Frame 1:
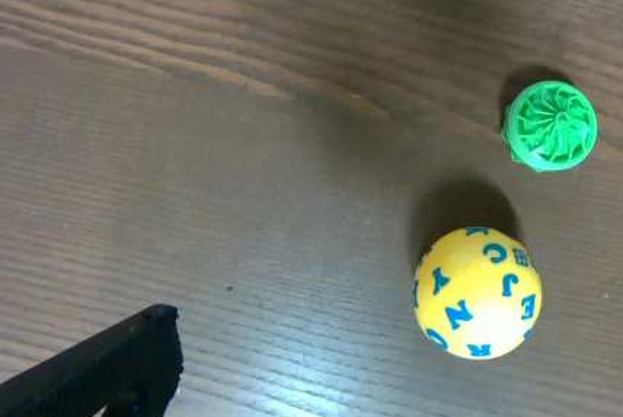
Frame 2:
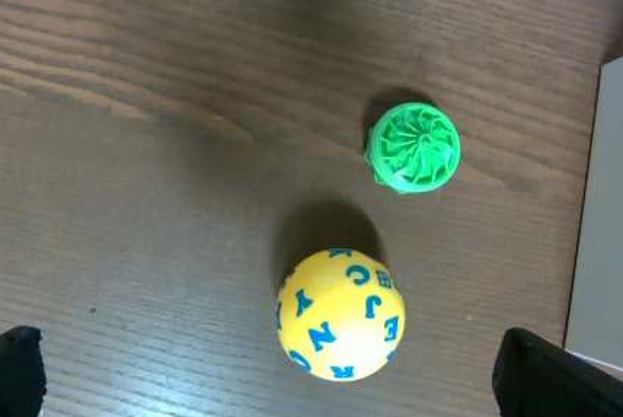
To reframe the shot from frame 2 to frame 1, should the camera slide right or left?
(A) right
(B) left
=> (B)
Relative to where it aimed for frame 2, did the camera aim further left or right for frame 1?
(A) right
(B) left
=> (B)
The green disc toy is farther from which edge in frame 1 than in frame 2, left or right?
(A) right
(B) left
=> (B)
